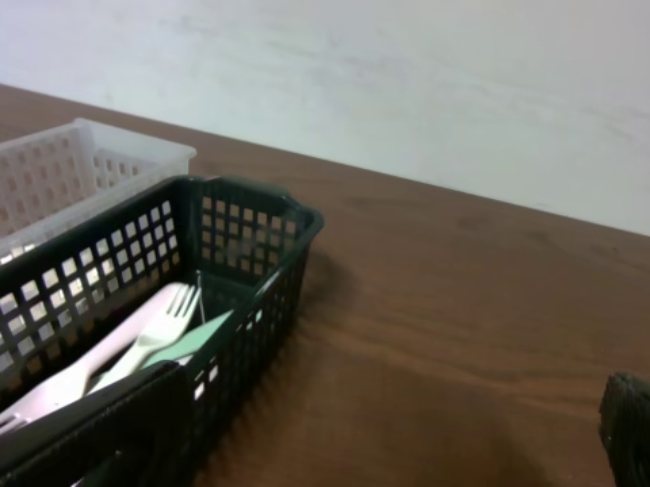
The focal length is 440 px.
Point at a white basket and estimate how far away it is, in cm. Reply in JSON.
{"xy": [48, 177], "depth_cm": 35.8}
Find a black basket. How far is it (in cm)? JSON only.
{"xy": [215, 234], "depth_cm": 35.8}
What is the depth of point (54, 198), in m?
0.368
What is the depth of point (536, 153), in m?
0.573
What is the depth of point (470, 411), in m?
0.303
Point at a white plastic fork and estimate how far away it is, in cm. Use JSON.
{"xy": [161, 332], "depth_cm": 29.5}
